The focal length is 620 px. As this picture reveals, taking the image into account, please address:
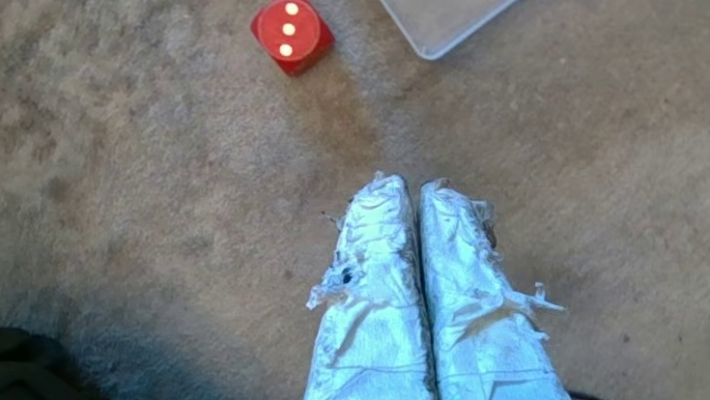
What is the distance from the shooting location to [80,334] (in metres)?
0.553

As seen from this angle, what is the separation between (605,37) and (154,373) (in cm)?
48.4

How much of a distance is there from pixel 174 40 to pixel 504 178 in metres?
0.299

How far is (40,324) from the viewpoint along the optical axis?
553mm

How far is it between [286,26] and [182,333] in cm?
28.0

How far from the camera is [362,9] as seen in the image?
519 millimetres

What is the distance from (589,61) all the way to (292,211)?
27.7 centimetres

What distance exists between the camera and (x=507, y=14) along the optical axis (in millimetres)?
515

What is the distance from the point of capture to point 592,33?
514mm

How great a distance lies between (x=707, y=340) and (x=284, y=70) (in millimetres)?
431

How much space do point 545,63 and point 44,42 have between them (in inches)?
16.44

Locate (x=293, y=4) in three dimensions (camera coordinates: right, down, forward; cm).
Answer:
(-4.6, -14.4, 47.1)

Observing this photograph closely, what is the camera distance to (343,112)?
527 mm

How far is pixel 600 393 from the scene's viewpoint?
542 mm

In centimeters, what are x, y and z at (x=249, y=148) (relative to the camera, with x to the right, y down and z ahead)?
(-8.9, -4.3, 53.2)

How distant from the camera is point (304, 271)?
21.28 inches

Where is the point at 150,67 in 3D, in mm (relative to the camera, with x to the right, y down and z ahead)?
(-171, -110, 529)

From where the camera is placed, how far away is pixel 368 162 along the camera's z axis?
1.738 ft
